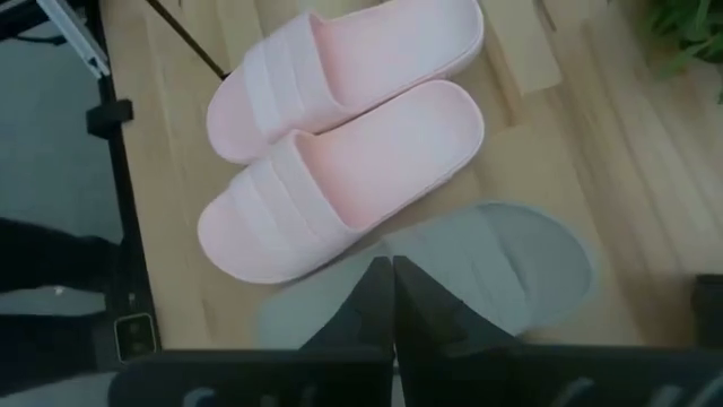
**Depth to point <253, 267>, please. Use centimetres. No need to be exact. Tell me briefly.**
From the lens, point <253, 267> is about 31 centimetres away.

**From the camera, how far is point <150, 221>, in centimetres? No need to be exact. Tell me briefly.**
Point <150, 221> sits 42 centimetres from the camera.

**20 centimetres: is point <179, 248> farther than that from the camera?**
Yep

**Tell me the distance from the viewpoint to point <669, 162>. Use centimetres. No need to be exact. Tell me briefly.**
Looking through the camera, point <669, 162> is about 32 centimetres away.

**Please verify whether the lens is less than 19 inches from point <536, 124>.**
Yep

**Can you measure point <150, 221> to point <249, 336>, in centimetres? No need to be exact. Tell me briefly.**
Straight-line distance, point <150, 221> to point <249, 336>: 17 centimetres.

